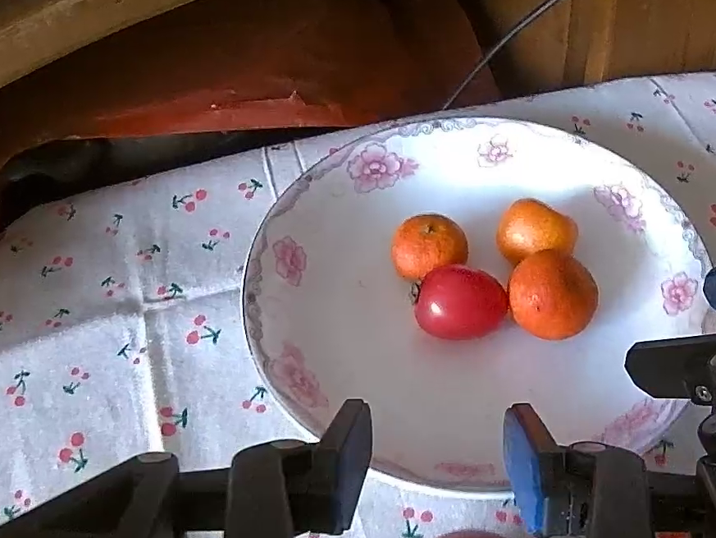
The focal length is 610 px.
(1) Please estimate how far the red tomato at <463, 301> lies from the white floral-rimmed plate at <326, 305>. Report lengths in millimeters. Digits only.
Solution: 59
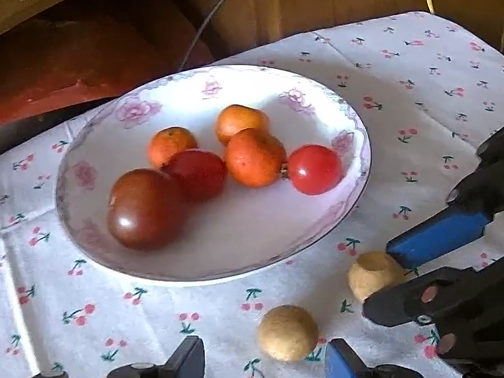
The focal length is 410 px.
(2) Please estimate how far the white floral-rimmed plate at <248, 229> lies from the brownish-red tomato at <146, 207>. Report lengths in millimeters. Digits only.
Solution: 57
